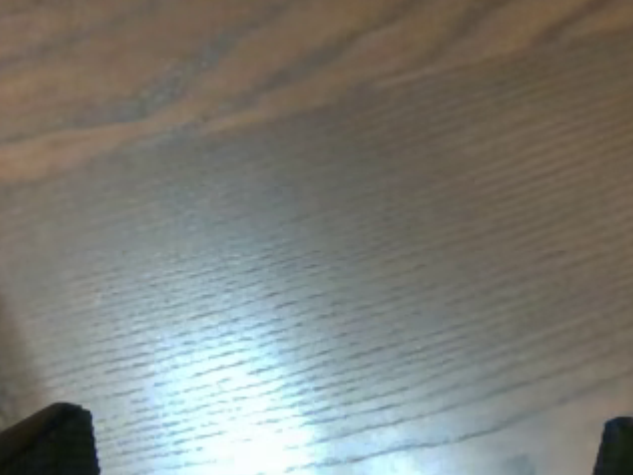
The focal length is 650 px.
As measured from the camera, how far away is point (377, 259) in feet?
0.921

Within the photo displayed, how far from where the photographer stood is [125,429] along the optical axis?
1.018 feet

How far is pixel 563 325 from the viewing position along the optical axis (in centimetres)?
28.5

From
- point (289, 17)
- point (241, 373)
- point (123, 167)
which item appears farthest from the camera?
point (241, 373)

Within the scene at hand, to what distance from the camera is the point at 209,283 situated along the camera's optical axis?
28.8cm

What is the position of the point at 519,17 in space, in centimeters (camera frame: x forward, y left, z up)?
(25.0, -8.0, 8.7)

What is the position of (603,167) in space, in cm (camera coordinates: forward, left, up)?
(26.5, -12.0, 2.9)

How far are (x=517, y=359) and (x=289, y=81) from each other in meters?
0.158

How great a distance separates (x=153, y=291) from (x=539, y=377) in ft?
0.583

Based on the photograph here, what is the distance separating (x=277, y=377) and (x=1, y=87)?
6.72 inches

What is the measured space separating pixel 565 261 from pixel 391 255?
7.5 centimetres

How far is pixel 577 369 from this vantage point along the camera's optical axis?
0.290 meters

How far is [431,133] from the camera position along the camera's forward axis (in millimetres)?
265

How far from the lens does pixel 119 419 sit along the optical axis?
30.9cm

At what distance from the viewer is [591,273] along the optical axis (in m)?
0.277

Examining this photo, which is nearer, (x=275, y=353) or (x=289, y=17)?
(x=289, y=17)

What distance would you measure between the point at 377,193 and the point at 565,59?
9.3cm

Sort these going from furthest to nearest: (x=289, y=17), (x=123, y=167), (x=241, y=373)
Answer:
1. (x=241, y=373)
2. (x=123, y=167)
3. (x=289, y=17)

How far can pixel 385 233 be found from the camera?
278 mm

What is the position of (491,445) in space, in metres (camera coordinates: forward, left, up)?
(0.303, -0.082, -0.097)

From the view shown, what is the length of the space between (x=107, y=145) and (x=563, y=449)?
0.811 feet

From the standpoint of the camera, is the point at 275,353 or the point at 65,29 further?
the point at 275,353
